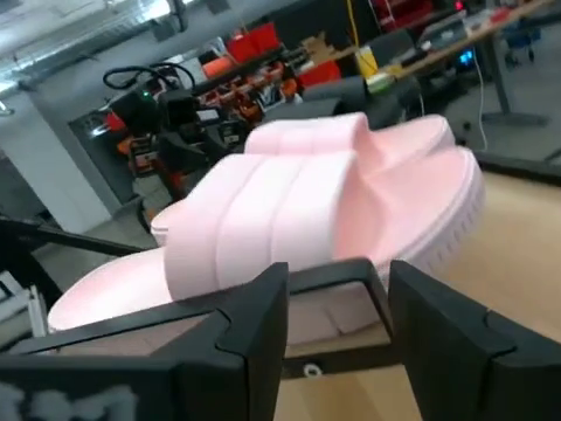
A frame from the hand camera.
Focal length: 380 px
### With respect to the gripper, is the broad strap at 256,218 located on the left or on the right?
left

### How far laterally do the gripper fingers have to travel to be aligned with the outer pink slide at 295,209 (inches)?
left 0.5

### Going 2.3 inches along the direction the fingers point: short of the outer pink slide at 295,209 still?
No

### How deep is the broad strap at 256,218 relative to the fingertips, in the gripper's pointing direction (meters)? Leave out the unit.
0.045

